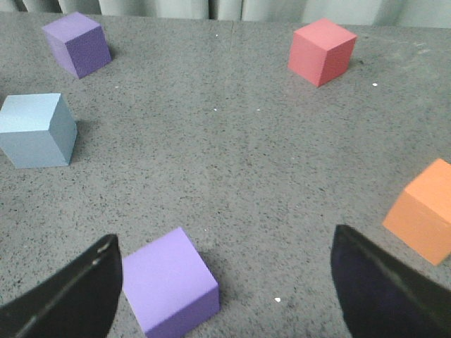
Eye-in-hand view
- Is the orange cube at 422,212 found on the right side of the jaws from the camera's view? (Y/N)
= Y
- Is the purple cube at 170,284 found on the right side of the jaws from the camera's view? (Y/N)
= N
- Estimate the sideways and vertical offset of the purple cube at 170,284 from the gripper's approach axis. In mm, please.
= 43 left / 106 down
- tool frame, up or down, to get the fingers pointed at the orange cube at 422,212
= down
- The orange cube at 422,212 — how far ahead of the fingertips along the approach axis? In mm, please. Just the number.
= 174
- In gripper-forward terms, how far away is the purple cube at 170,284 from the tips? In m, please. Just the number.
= 0.111
